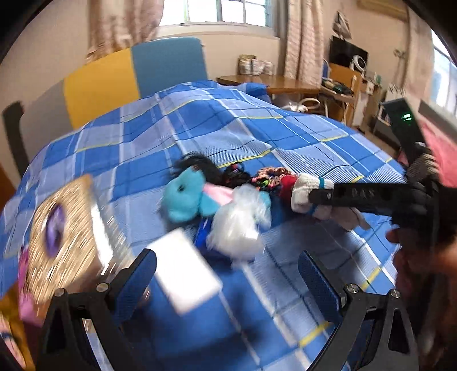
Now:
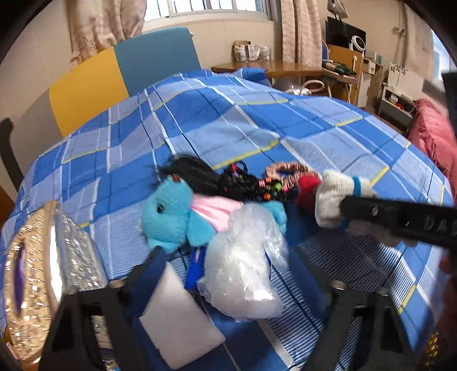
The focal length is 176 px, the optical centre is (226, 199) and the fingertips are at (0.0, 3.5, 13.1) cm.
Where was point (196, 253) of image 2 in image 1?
[204, 222]
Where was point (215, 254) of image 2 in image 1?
[221, 215]
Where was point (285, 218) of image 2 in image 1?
[270, 203]
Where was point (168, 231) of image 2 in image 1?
[186, 204]
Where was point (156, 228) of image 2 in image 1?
[177, 202]
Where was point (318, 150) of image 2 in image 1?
[302, 160]
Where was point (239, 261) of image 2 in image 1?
[237, 216]
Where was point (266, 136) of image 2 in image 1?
[260, 146]
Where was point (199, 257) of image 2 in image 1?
[207, 224]
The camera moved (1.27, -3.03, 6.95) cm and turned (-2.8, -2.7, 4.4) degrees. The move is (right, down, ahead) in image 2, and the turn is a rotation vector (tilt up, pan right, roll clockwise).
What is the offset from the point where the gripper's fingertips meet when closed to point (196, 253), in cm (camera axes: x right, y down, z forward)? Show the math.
Match in image 1: (204, 222)
Lens distortion: too large to triangulate
Depth ≈ 15.6 cm
Right of the camera ≈ -2.8 cm
Down from the camera ≈ 5.0 cm
From the fingertips = (right, down, depth) − fingertips = (-2.8, 5.0, 15.6) − (0.0, 3.5, 13.1) = (-2.8, 1.5, 2.5) cm
Between the fingers? no
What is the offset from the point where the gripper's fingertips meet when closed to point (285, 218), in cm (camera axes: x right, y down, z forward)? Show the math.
Match in image 1: (270, 203)
Lens distortion: small
Corrected for the turn = (270, 203) rotated by (2.8, 2.7, -4.4) degrees = (279, 191)
Disparity in y = 191 − 218 = -27 px
Pixels from centre = 191 − 199 = -8 px
Depth = (focal length × move down − pixels from centre × move ahead) ÷ disparity = (176 × (-3.03) − (-8) × 6.95) ÷ (-27) = (-533.28 − (-55.6)) ÷ (-27) = -477.68 ÷ (-27) = 17.7 cm
Right of the camera ≈ 6.1 cm
Down from the camera ≈ 2.0 cm
From the fingertips = (right, down, depth) − fingertips = (6.1, 2.0, 17.7) − (0.0, 3.5, 13.1) = (6.1, -1.5, 4.6) cm
Between the fingers? no
